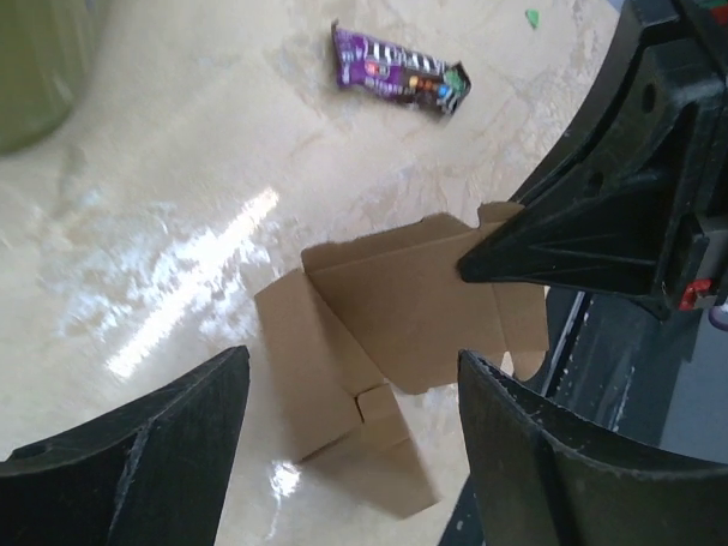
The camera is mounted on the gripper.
Prompt: Check whether the distance from the camera to pixel (x=534, y=353) is below 20 inches. Yes or no?
Response: yes

Prompt: If you measured from the camera, would pixel (x=630, y=109) or pixel (x=450, y=373) be closer? Use a full sentence.
Response: Looking at pixel (x=630, y=109) and pixel (x=450, y=373), what sits nearer the lens is pixel (x=630, y=109).

Prompt: Estimate the distance from the camera to pixel (x=677, y=173). (in inches) Tell me briefly.
Response: Pixel (x=677, y=173) has a depth from the camera of 5.3 inches.

Prompt: Say the depth of pixel (x=52, y=180). (in inches) Tell me briefly.
Response: Pixel (x=52, y=180) lies at roughly 11.0 inches from the camera.

